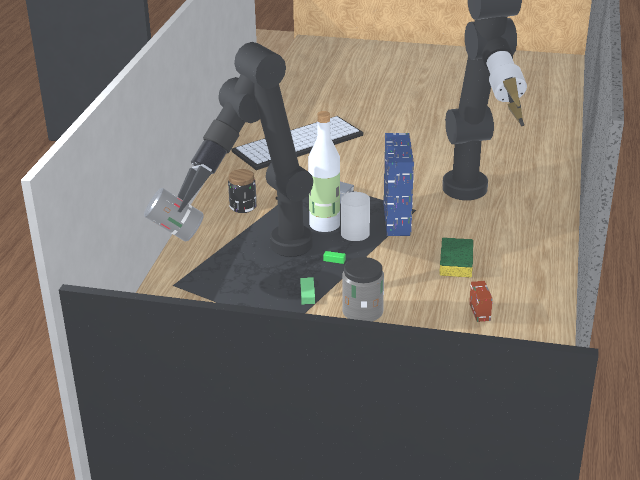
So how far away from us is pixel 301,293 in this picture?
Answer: ~7.9 ft
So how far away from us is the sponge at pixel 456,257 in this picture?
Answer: ~8.2 ft
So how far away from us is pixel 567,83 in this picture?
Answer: ~11.1 ft
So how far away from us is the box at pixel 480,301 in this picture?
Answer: ~7.6 ft
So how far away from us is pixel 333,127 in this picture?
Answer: ~10.2 ft
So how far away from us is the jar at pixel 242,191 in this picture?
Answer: ~8.8 ft
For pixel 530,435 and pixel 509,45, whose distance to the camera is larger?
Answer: pixel 509,45
